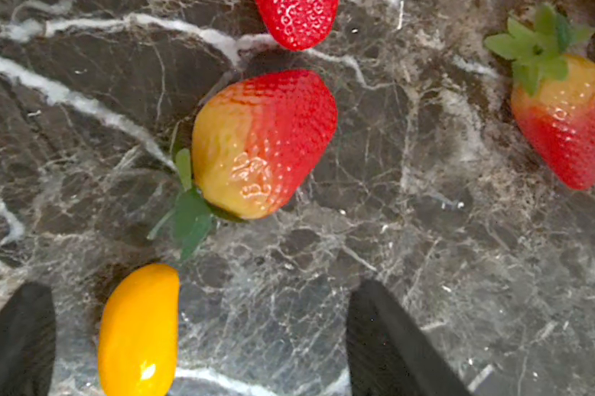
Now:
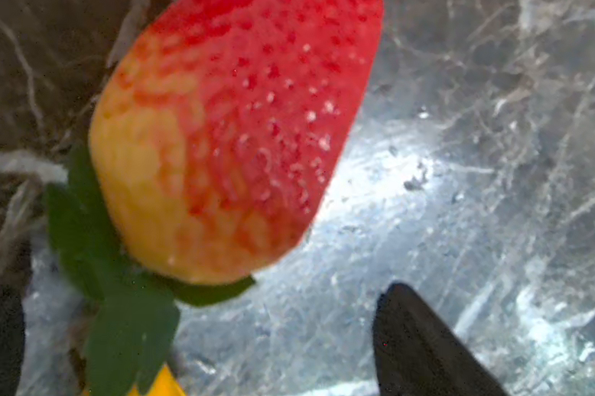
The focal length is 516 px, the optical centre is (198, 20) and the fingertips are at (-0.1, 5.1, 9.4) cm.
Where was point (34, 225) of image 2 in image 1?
[132, 171]
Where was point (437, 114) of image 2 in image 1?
[350, 215]
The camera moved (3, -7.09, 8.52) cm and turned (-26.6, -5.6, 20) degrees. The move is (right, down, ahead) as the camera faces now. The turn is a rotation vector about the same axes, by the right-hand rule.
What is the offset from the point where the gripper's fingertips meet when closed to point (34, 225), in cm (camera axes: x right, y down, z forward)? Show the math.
Same point in image 1: (132, 171)
Lens distortion: small
Corrected for the turn = (132, 171) rotated by (26.6, 5.6, -20) degrees = (196, -65)
Disparity in y = -65 - 225 = -290 px
Pixels from centre = -65 - 20 = -85 px
Depth = (focal length * move down - pixels from centre * move ahead) / disparity = (516 * (-7.09) - (-85) * 8.52) / (-290) = (-3658.44 - (-724.2)) / (-290) = -2934.24 / (-290) = 10.1 cm
Right of the camera ~ -3.2 cm
Down from the camera ~ 3.8 cm
From the fingertips = (right, down, depth) - fingertips = (-3.2, 3.8, 10.1) - (-0.1, 5.1, 9.4) = (-3.1, -1.3, 0.7) cm
Would closing now pinch that exact spot? maybe
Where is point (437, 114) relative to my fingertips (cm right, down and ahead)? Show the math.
Same point in image 1: (350, 215)
Lens distortion: small
Corrected for the turn = (350, 215) rotated by (26.6, 5.6, -20) degrees = (416, -98)
Disparity in y = -98 - 114 = -212 px
Pixels from centre = -98 - 20 = -118 px
Depth = (focal length * move down - pixels from centre * move ahead) / disparity = (516 * (-7.09) - (-118) * 8.52) / (-212) = (-3658.44 - (-1005.36)) / (-212) = -2653.08 / (-212) = 12.5 cm
Right of the camera ~ 5.8 cm
Down from the camera ~ 2.1 cm
From the fingertips = (right, down, depth) - fingertips = (5.8, 2.1, 12.5) - (-0.1, 5.1, 9.4) = (5.9, -3.0, 3.1) cm
Would closing now pinch that exact spot? no
